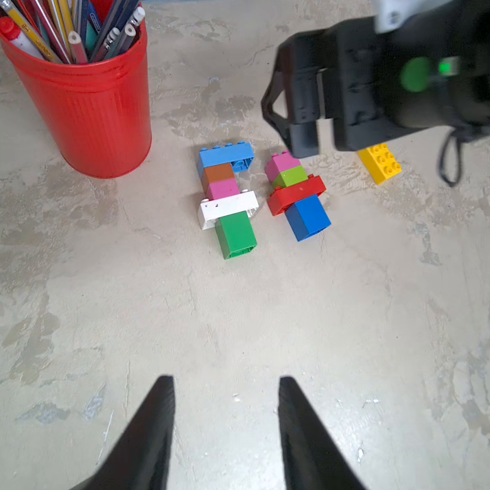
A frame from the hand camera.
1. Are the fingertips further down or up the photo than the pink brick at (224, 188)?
down
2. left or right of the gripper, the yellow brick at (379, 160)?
right
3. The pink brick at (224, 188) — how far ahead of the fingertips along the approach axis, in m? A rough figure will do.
0.25 m
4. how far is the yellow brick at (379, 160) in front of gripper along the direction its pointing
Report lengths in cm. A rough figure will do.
33 cm
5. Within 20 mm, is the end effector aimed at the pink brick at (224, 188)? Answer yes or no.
no
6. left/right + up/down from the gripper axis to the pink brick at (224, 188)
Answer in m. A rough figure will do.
left 0.01 m, down 0.03 m
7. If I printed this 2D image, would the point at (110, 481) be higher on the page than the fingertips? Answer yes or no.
no
